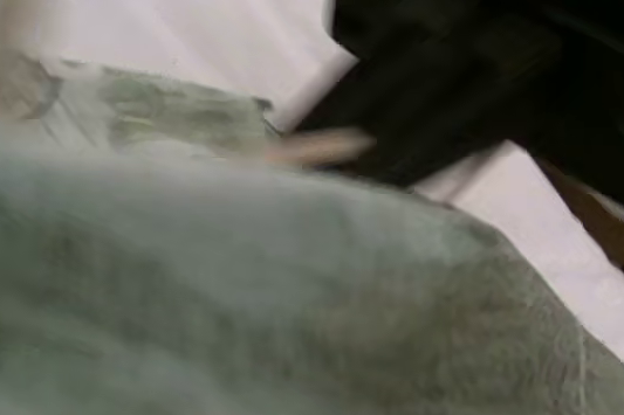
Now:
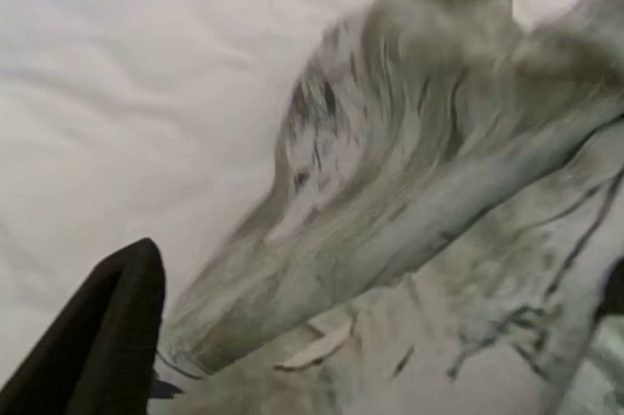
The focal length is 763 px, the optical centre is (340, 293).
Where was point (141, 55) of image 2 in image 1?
out of view
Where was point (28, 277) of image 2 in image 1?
out of view
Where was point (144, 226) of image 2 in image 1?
out of view
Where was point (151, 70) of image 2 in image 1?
out of view
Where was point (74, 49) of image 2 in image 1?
out of view
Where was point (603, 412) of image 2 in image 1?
out of view
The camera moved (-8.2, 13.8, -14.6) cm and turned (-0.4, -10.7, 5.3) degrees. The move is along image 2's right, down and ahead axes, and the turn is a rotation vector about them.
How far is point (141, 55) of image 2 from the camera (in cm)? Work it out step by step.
Same point in image 1: out of view, so can't triangulate
Depth by eye ≈ 44.2 cm
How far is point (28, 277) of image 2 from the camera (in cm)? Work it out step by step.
Same point in image 1: out of view, so can't triangulate
Depth by eye ≈ 37.3 cm
